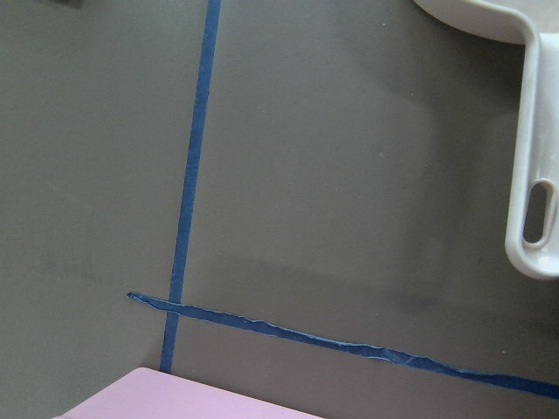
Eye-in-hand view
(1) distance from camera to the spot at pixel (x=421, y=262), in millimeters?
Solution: The spot at pixel (x=421, y=262) sits about 282mm away.
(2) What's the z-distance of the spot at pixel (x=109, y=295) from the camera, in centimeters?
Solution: I'd say 32.7cm.
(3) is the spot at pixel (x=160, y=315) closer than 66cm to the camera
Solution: Yes
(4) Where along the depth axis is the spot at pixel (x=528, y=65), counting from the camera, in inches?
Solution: Roughly 8.2in.
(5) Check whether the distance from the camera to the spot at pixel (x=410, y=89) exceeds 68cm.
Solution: No
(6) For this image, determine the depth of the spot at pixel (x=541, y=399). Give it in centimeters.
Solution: Roughly 27.4cm from the viewpoint.
